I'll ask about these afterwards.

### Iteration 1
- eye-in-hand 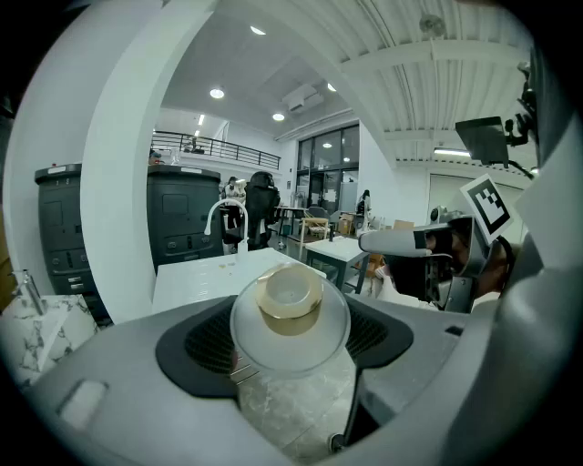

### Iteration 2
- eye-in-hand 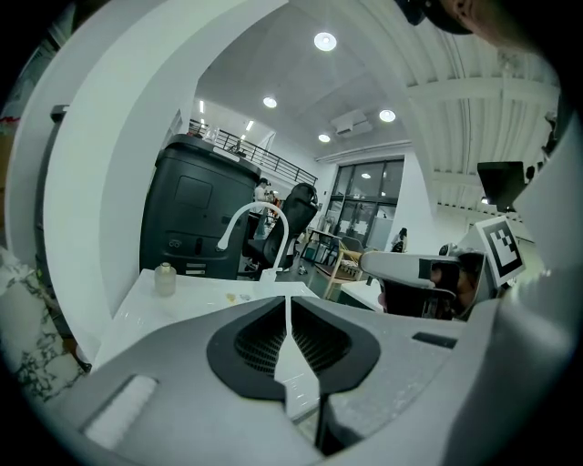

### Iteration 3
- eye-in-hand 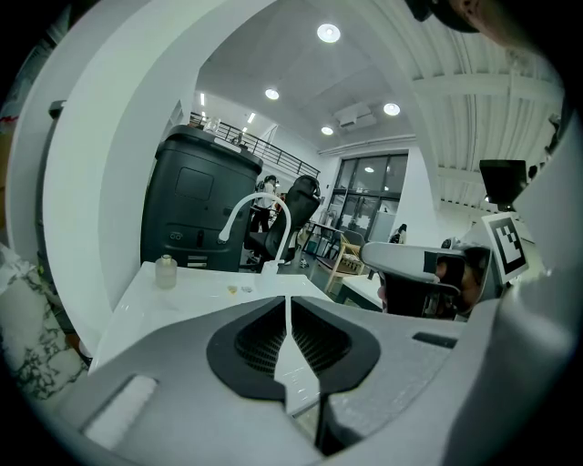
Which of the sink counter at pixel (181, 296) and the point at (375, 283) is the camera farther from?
point at (375, 283)
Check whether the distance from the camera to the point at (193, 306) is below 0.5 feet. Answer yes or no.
No
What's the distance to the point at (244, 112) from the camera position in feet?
14.0
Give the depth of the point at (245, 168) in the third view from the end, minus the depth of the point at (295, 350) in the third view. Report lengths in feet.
17.8
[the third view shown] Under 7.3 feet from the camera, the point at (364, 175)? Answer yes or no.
No
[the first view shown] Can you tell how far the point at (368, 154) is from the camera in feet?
13.2
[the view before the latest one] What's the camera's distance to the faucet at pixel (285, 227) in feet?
1.6
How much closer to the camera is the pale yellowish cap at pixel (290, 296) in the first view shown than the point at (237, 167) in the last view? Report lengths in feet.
1.8
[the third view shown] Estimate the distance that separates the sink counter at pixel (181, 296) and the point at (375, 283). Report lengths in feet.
4.0
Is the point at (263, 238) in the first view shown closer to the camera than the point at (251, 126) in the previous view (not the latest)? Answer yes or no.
Yes
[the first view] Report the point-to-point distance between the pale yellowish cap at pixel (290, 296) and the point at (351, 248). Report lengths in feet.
4.2
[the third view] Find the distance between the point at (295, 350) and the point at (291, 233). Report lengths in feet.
3.1
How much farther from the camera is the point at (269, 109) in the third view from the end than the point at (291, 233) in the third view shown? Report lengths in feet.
11.0
